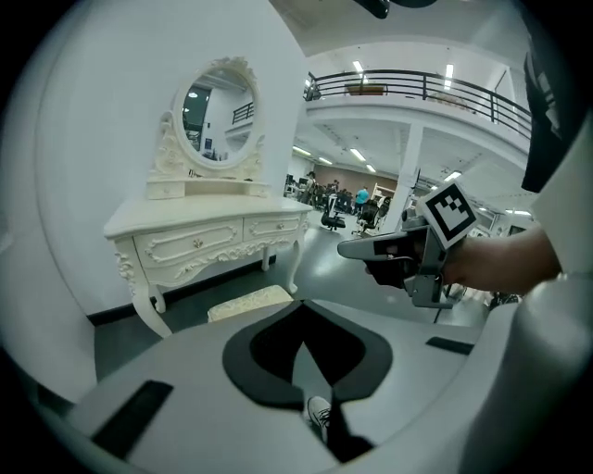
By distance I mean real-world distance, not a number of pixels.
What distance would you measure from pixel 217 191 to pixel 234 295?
758 millimetres

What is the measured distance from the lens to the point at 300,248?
3.064 feet

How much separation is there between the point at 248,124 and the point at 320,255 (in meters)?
1.604

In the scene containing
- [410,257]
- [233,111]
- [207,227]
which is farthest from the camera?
[233,111]

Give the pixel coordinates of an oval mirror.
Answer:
[214, 115]

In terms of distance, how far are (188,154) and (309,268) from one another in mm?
1422

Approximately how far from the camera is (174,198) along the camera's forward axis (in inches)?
19.82

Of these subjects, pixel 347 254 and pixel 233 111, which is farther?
pixel 233 111

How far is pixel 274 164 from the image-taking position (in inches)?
37.38

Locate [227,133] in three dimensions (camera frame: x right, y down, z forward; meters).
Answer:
(-0.400, -0.573, 0.638)

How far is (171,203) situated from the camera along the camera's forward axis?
45.2cm

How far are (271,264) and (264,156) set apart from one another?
0.982 metres

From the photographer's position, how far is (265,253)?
1.198 m

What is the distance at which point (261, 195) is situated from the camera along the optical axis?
0.849 m

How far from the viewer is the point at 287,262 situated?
148.2cm

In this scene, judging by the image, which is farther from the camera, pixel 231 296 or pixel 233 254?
pixel 231 296

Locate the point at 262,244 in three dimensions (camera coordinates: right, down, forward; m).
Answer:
(-0.178, 0.049, 0.684)

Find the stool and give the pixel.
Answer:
(247,301)

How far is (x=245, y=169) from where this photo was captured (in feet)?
2.614
